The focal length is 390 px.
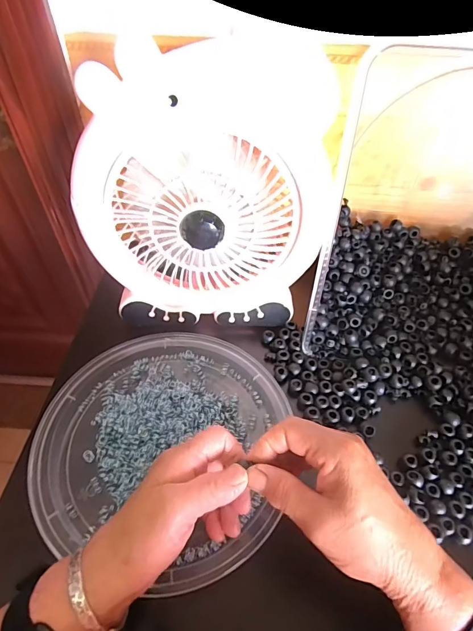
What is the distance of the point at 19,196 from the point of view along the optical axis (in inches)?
29.34

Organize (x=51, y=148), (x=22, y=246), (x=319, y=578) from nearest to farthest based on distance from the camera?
(x=319, y=578)
(x=51, y=148)
(x=22, y=246)

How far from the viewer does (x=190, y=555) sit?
31.4cm

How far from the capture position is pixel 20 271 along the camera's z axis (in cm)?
91.9

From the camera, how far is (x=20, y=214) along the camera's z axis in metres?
0.783

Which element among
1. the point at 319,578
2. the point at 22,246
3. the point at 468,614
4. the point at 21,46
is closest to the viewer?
the point at 468,614

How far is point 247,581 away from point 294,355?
216mm

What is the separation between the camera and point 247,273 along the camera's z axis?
0.426 m

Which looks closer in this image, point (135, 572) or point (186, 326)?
point (135, 572)

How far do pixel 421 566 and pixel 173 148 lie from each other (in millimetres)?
374

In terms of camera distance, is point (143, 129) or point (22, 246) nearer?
point (143, 129)

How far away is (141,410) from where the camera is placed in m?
0.366

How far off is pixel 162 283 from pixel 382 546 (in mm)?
311

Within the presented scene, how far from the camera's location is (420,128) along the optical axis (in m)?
0.421

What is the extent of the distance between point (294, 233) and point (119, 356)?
228 millimetres

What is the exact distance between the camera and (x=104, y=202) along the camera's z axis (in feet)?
1.213

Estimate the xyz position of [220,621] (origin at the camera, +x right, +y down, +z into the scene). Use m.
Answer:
(-0.013, 0.250, 0.319)

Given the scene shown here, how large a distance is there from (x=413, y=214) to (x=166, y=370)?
356mm

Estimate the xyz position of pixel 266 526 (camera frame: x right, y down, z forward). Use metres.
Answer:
(0.025, 0.174, 0.321)

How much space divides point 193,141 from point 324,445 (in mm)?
291

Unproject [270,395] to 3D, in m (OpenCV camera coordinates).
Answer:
(0.035, 0.083, 0.400)

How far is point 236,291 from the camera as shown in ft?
1.447

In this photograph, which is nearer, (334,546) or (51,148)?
(334,546)
